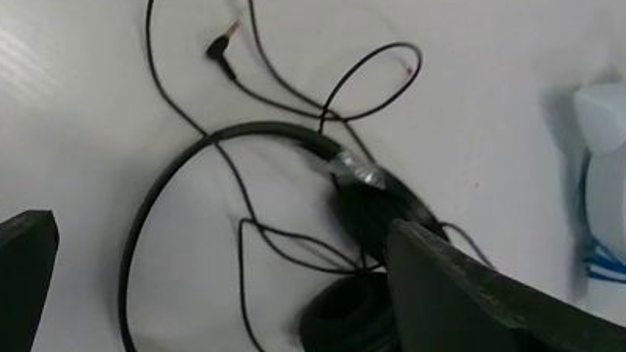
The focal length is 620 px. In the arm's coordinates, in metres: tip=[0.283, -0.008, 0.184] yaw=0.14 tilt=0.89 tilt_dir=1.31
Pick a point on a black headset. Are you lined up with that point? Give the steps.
Black headset: pixel (347, 330)
Spot straight below the gripper: (78, 164)
Gap right in the picture ≈ 0.125 m
Gap up in the picture ≈ -0.085 m
Picture right, in the arm's axes = (cos(yaw), sin(yaw)) = (cos(0.14), sin(0.14)) = (0.990, 0.140)
Picture up, in the arm's axes = (-sin(yaw), cos(yaw)) = (-0.140, 0.990)
Move = gap right × picture right + gap up × picture up = 0.125 × (0.990, 0.140) + (-0.085) × (-0.140, 0.990) = (0.136, -0.067) m
Target = tip + move = (0.283, -0.008) + (0.136, -0.067) = (0.419, -0.075) m
Distance to move = √(0.136² + (-0.067)²) = 0.152 m
Lined up (within 0.02 m)? 0.152 ≥ 0.02, so no
